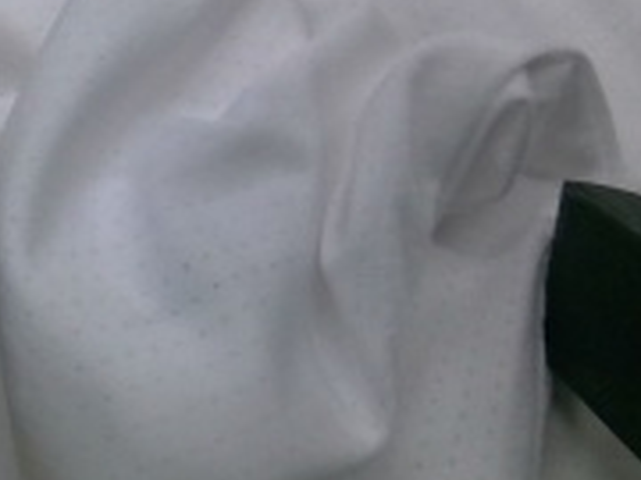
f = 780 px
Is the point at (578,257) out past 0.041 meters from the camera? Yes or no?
Yes
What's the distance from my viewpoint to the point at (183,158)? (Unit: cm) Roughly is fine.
Around 9 centimeters
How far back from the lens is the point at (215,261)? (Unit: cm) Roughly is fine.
Around 8 centimeters
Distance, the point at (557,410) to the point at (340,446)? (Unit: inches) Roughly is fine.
Around 1 inch
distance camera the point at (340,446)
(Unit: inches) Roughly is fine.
Around 3 inches
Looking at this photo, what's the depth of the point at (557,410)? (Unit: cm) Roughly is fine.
Around 10 centimeters
